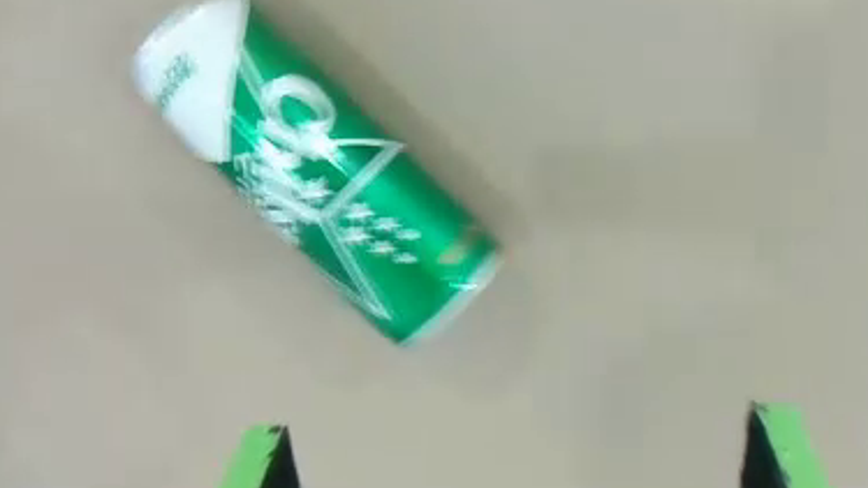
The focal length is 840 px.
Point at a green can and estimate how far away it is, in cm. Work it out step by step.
Location: (327, 176)
Edges: (166, 21), (462, 307)
Span in pixels = √((462 - 166)² + (307 - 21)²) = 412 px
True span ≈ 12.6 cm
Distance from the camera = focal length · true span / span in pixels = 840 · 12.6 / 412 = 25.7 cm
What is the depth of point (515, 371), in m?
0.30
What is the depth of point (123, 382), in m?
0.34
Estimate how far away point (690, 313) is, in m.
0.28
